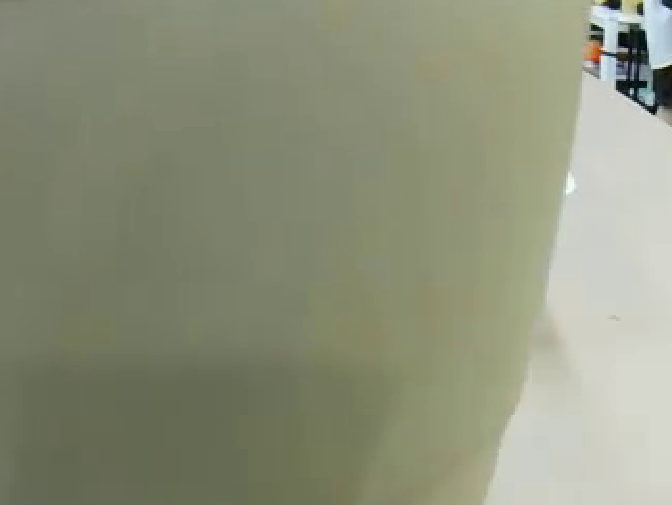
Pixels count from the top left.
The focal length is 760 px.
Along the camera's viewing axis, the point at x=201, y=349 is 60 mm out.
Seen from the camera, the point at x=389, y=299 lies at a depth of 63 mm.
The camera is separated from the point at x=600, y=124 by 627 mm.
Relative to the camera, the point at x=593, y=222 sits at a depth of 425 mm.
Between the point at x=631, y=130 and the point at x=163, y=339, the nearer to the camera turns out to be the point at x=163, y=339.
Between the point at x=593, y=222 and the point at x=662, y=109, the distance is 2009 mm.
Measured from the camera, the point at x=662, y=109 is 2186 mm away.
